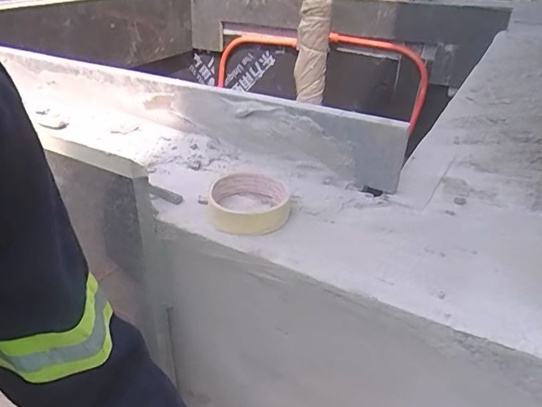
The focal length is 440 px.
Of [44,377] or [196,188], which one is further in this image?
[196,188]

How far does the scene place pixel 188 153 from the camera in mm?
564

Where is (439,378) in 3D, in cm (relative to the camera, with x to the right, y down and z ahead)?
(13.4, 14.0, 36.0)

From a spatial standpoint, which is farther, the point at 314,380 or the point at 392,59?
the point at 392,59

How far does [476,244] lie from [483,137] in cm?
29.4

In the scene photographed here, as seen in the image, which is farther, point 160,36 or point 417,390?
point 160,36

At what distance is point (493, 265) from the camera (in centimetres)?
40.1

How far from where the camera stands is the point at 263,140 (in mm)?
544

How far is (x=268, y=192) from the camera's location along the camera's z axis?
474 millimetres

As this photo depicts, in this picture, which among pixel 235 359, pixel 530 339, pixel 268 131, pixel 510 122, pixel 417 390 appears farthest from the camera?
pixel 510 122

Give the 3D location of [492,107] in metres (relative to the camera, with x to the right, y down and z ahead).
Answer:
(0.380, -0.166, 0.781)

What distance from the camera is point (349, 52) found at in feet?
5.576

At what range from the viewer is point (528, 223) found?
1.511ft

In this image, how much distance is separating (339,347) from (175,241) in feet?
0.610

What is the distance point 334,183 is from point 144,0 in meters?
1.440

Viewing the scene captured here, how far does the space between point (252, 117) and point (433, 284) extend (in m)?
0.284

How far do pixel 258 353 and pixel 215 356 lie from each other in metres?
0.064

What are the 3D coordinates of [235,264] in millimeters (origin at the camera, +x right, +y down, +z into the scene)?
(-34, 58, 417)

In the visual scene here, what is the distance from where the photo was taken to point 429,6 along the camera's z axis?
143.9cm

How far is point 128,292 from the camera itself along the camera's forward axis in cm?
50.0

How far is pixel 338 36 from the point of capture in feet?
5.505

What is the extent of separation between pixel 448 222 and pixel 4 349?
0.407m

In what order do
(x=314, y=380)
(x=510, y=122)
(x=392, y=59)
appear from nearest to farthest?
(x=314, y=380) < (x=510, y=122) < (x=392, y=59)
